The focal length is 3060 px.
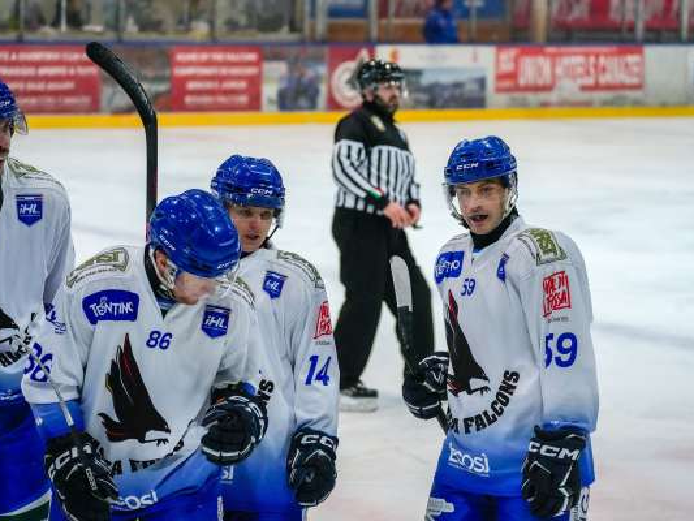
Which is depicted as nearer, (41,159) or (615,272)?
(615,272)

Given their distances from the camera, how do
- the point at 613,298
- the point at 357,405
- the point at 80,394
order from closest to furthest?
the point at 80,394 < the point at 357,405 < the point at 613,298

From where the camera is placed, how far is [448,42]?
121 ft

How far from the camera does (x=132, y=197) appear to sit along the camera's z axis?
23.8 m

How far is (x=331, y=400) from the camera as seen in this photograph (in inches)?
273

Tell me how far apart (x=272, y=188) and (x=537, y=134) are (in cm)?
2609

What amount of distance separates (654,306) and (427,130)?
16416 mm

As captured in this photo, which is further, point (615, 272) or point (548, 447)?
point (615, 272)

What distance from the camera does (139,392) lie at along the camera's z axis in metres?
6.27

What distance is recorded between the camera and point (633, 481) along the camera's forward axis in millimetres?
10972

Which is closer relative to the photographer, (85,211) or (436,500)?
(436,500)

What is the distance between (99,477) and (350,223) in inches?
276

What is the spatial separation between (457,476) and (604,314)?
31.8 ft

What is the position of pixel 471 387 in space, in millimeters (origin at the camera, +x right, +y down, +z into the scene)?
(286, 290, 7001)

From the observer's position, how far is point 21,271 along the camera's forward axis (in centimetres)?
792

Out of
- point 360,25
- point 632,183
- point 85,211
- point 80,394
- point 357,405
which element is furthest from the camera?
point 360,25

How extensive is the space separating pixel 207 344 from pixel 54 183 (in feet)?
6.51

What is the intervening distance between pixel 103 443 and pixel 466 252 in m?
1.13

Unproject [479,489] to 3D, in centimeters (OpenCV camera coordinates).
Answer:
(30, 52, 700)

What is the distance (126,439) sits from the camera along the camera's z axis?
6.35m

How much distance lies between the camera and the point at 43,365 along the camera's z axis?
20.2 feet

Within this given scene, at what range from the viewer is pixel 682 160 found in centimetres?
2949

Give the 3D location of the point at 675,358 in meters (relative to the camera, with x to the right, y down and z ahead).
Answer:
(1.58, 0.47, 14.70)
